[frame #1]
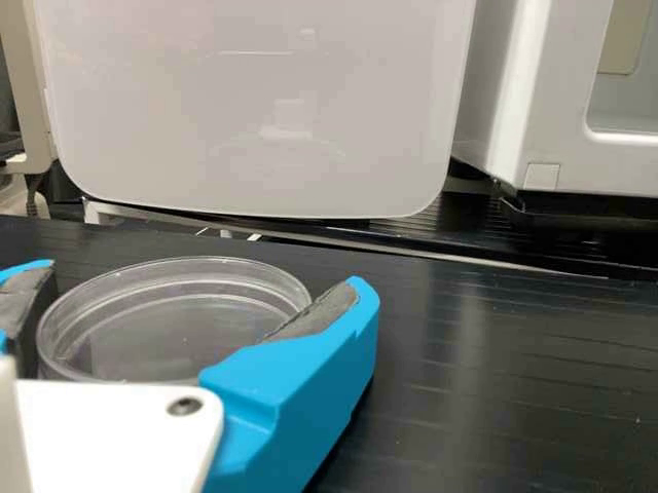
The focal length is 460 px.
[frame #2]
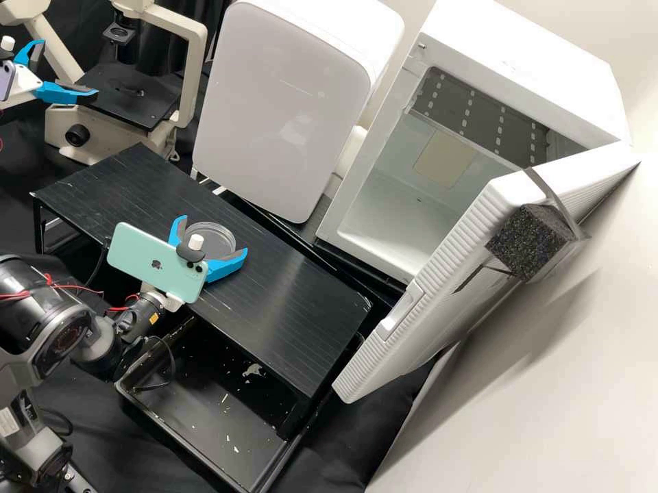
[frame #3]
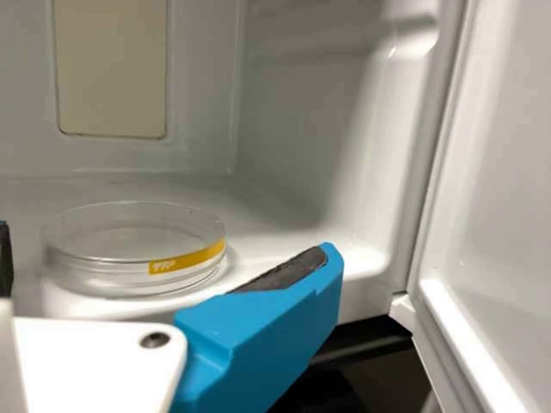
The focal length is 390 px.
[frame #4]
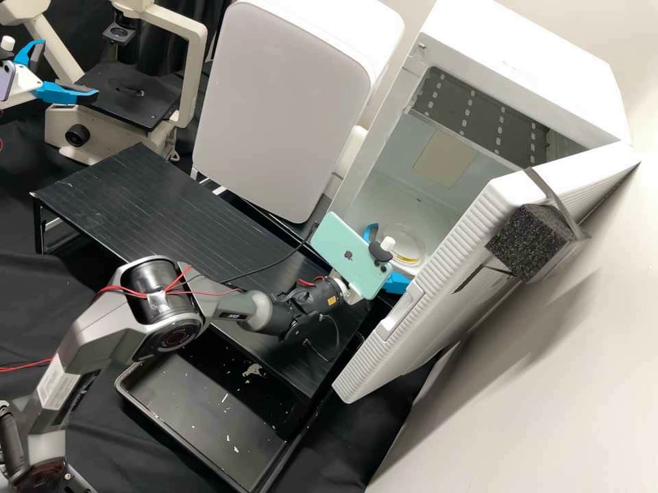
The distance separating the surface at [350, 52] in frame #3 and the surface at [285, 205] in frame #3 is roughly 14.7 centimeters.
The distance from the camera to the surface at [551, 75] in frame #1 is 26.5 centimeters.
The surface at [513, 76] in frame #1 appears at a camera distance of 29.1 centimeters.
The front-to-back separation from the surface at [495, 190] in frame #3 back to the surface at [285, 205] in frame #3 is 17.4 centimeters.
